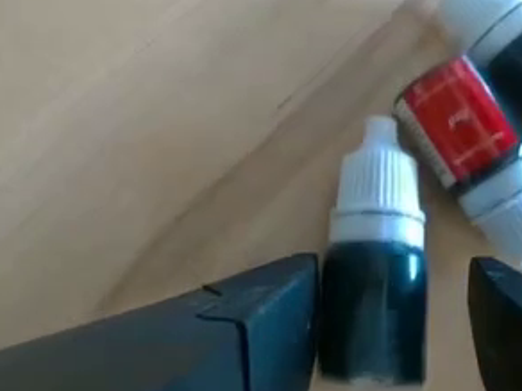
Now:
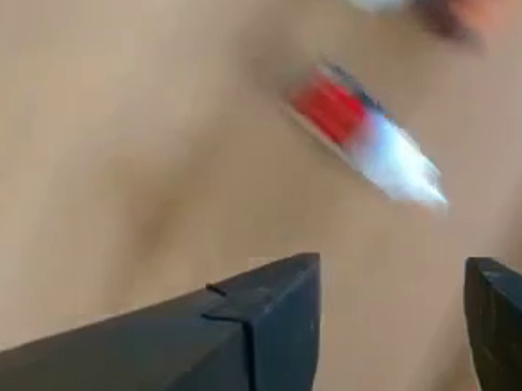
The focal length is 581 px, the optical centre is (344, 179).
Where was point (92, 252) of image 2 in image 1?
[98, 233]
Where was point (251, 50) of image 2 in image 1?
[380, 30]
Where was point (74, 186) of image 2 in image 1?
[103, 135]
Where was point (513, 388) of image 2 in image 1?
on the gripper
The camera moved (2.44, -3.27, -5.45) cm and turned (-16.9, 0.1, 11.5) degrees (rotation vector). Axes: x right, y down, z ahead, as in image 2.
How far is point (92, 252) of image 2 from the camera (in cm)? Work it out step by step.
In image 1: (98, 233)
Lens distortion: small
Corrected for the turn = (98, 233) rotated by (16.9, -0.1, -11.5) degrees = (94, 110)
Disparity in y = 110 - 252 = -142 px
Pixels from centre = 110 - 179 = -69 px
Depth = (focal length * move down - pixels from centre * move ahead) / disparity = (581 * (-3.27) - (-69) * (-5.45)) / (-142) = (-1899.87 - 376.05) / (-142) = -2275.92 / (-142) = 16.0 cm
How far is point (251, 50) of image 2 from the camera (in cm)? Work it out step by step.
In image 1: (380, 30)
Lens distortion: small
Corrected for the turn = (380, 30) rotated by (16.9, -0.1, -11.5) degrees = (330, -178)
Disparity in y = -178 - 50 = -228 px
Pixels from centre = -178 - 179 = -357 px
Depth = (focal length * move down - pixels from centre * move ahead) / disparity = (581 * (-3.27) - (-357) * (-5.45)) / (-228) = (-1899.87 - 1945.65) / (-228) = -3845.52 / (-228) = 16.9 cm
